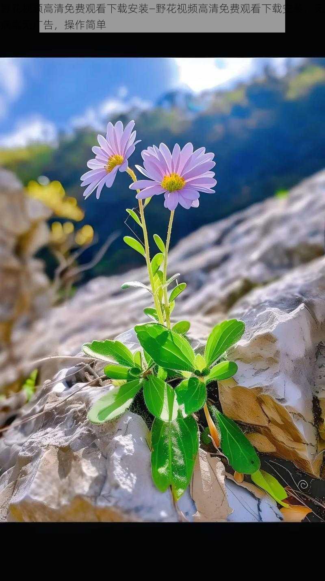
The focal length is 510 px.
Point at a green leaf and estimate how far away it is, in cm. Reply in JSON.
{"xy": [174, 453], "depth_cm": 22.5}
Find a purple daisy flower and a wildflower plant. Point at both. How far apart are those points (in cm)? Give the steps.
Purple daisy flower: pixel (176, 174), depth ≈ 23.3 cm
Wildflower plant: pixel (162, 336), depth ≈ 23.9 cm
Offset across the image ≈ 7.4 cm
Depth offset = 23.9 - 23.3 = 0.6 cm
Total distance = sqrt(offset across the image^2 + depth offset^2) = sqrt(7.4^2 + 0.6^2) = 7.4 cm
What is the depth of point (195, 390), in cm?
23.5
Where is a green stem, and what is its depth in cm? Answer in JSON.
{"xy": [147, 250], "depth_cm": 24.4}
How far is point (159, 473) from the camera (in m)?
0.218
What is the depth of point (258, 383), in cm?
24.2
